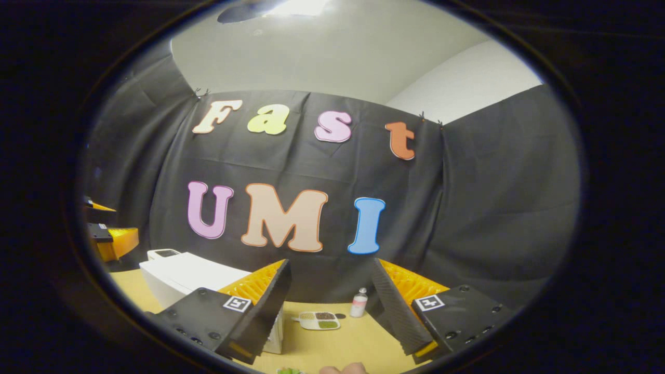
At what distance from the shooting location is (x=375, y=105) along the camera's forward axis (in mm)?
877

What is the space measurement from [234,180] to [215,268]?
45.3 cm

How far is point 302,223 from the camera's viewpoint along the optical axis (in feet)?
2.262

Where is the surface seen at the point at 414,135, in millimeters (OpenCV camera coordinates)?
(486, -377, 865)

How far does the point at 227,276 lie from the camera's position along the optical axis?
377mm

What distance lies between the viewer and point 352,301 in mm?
667

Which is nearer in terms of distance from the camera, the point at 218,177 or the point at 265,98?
the point at 218,177

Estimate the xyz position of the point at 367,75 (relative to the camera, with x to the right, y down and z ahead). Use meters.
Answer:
(0.365, -1.412, 1.349)

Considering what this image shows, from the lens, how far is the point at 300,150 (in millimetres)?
747

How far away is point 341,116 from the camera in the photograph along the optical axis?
2.654 feet

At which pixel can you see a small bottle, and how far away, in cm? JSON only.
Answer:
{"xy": [358, 305], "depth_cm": 52.4}

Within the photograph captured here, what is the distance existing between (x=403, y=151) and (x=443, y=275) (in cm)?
77.7

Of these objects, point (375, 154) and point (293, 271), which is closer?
point (293, 271)

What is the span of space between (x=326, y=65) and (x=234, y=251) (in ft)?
6.272

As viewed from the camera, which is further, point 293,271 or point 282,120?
point 282,120

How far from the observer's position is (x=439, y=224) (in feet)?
2.428

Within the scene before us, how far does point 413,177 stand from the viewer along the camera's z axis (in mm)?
818

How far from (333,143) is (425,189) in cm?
54.8
